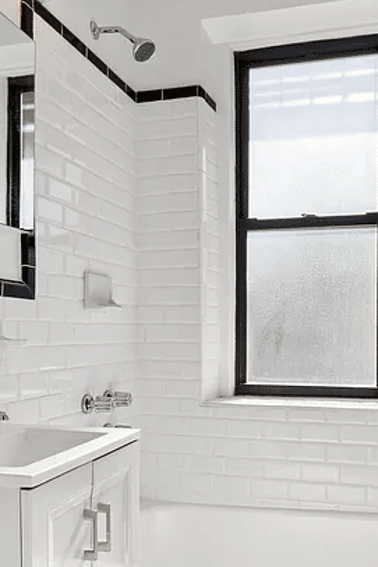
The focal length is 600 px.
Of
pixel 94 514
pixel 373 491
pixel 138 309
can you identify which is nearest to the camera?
pixel 94 514

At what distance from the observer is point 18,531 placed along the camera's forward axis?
1128 millimetres

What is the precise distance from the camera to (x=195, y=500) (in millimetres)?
2635

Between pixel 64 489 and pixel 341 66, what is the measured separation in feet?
7.81

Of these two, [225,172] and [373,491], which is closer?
[373,491]

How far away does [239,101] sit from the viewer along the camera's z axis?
3023mm

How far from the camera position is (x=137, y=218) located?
9.26ft

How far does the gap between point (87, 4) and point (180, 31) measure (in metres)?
0.55

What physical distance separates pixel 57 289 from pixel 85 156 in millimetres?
556

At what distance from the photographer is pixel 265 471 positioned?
255 centimetres

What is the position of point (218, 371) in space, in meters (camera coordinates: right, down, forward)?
(0.14, 0.43, 2.86)

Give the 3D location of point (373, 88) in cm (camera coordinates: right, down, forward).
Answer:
(86, -90, 280)

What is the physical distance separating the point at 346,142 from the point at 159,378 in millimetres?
1398

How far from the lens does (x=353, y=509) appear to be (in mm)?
2397

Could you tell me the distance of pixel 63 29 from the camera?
7.25ft

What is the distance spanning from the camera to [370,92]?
2.80m

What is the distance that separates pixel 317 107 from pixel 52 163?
4.56ft

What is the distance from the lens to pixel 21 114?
73.8 inches

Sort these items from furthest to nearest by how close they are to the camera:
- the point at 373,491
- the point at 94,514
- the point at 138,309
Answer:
the point at 138,309
the point at 373,491
the point at 94,514

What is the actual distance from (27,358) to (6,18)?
0.97 m

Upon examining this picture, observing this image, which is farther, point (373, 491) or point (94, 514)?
point (373, 491)

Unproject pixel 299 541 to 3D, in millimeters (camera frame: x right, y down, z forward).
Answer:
(459, 1079, 2389)
